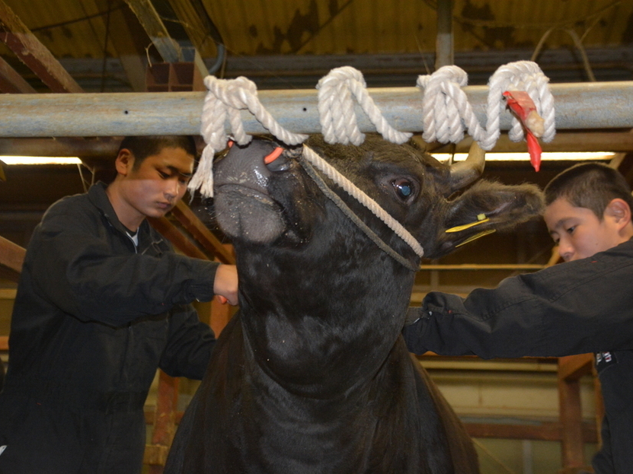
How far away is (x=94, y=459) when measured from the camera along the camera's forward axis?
257cm

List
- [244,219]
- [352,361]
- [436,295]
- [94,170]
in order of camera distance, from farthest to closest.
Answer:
[94,170]
[436,295]
[352,361]
[244,219]

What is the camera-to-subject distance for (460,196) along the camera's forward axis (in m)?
2.06

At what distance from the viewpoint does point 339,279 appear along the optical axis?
1652 mm

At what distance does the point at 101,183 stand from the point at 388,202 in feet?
5.51

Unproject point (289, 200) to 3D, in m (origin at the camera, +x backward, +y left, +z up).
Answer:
(-1.42, 0.06, 0.08)

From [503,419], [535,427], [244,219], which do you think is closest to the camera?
[244,219]

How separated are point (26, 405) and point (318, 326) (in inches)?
59.5

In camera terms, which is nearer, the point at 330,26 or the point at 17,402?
the point at 17,402

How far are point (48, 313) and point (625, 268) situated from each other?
226 cm

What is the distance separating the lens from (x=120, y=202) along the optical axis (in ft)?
9.76

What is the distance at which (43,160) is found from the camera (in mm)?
3707

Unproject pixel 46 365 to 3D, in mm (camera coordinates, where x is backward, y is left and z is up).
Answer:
(-2602, 1136, -542)

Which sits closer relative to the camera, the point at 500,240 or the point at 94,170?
the point at 94,170

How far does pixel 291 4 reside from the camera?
16.0 ft

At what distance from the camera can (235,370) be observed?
2040mm

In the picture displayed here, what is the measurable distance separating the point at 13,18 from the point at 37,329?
143 cm

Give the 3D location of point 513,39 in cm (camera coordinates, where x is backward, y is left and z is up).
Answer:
(-518, -166, 167)

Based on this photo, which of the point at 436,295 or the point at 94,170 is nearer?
the point at 436,295

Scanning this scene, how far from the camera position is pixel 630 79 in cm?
518

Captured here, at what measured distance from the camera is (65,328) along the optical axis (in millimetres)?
2664

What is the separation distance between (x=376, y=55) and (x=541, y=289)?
3.79 m

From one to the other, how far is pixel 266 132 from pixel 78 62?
5.01 m
